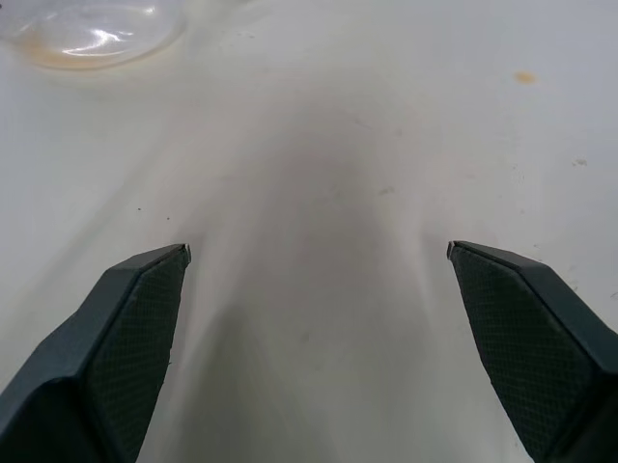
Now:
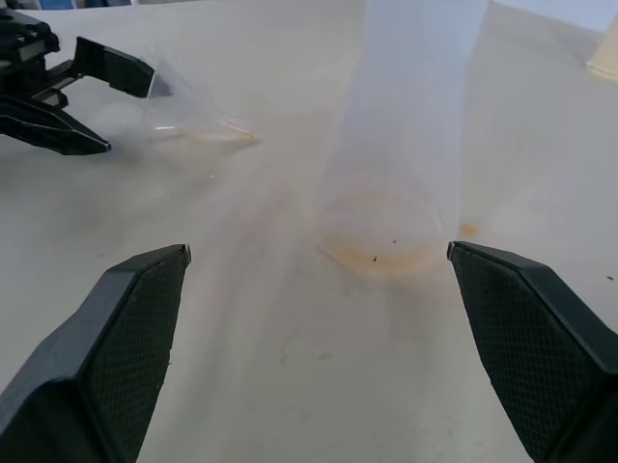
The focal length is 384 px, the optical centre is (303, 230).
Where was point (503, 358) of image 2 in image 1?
on the gripper
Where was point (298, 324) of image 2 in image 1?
[315, 177]
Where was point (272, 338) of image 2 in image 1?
[287, 191]
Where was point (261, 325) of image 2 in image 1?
[272, 179]
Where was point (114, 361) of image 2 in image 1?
on the gripper
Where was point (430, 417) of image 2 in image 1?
hidden
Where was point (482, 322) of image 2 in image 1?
on the gripper
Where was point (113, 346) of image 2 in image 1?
on the gripper
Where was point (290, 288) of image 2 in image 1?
[301, 145]
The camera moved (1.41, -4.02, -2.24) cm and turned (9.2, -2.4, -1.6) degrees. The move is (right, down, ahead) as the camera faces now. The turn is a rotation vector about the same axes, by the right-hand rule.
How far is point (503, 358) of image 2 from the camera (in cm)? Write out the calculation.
Match in image 1: it moves with the camera, so can't triangulate
Estimated depth ≈ 7.6 cm
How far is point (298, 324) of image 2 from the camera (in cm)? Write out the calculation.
Match in image 1: (315, 177)
Lens distortion: small
Corrected for the turn = (315, 177) rotated by (-9.2, 2.4, 1.6) degrees = (332, 240)
Shift in y = 240 - 324 = -84 px
Pixels from centre = 240 - 230 = 10 px
Depth = (focal length * move down - pixels from centre * move ahead) / shift = (384 * (-4.02) - 10 * (-2.24)) / (-84) = (-1543.68 - (-22.4)) / (-84) = -1521.28 / (-84) = 18.1 cm
